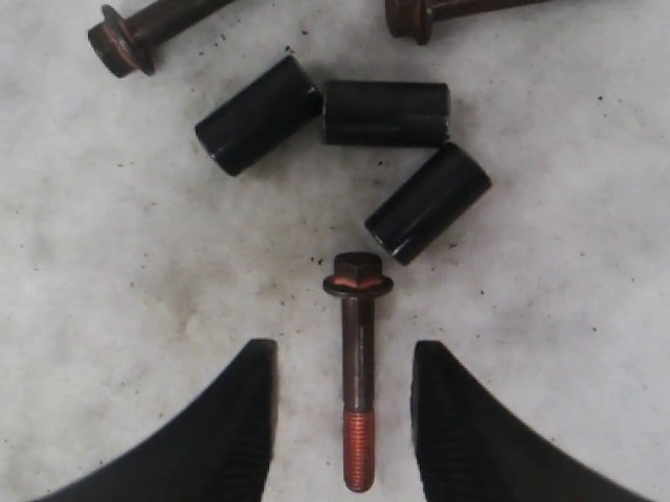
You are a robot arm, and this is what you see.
- So how far away from us is the bench @ 105,260 in this picture? A rough figure will do.
- Looks like 16 centimeters.
- What's the distance from my viewpoint to pixel 178,317? A rough figure will do.
- Looks like 16 centimeters.
- quick check: pixel 545,474 or pixel 134,323 closer to cam?
- Looks like pixel 545,474.
